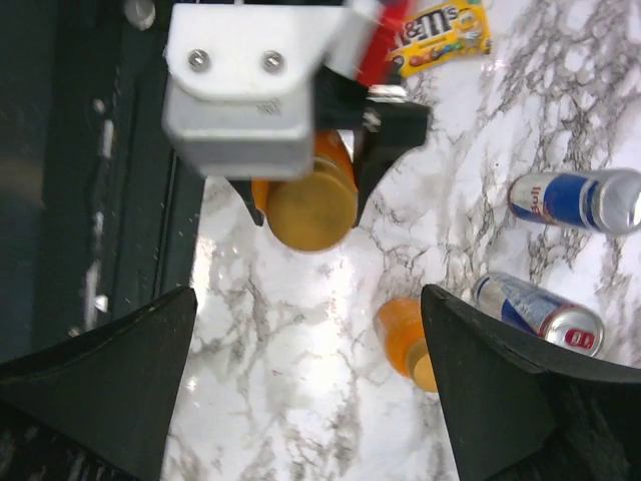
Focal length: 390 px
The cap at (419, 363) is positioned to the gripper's right.
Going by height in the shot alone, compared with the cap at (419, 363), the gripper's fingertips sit higher.
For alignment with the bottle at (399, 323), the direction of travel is right.
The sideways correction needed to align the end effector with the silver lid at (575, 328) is 209 millimetres to the right.
